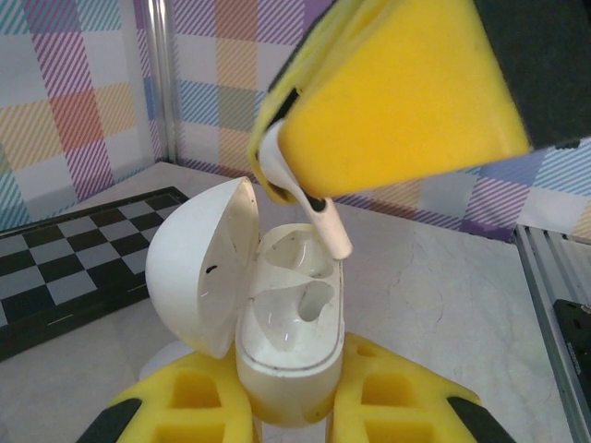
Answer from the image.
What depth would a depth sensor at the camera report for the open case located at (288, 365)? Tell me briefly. I'd say 2.3 inches.
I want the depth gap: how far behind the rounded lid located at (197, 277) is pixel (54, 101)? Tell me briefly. Approximately 20.0 inches.
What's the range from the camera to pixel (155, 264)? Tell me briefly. That's 2.5 inches.
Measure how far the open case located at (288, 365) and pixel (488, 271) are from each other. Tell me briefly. That's roughly 21.8 inches.
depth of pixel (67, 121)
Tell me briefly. It's 23.4 inches away.
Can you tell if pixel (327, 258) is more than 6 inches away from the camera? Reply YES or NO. NO
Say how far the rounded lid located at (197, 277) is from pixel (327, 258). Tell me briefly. Around 1.3 inches, point to point.
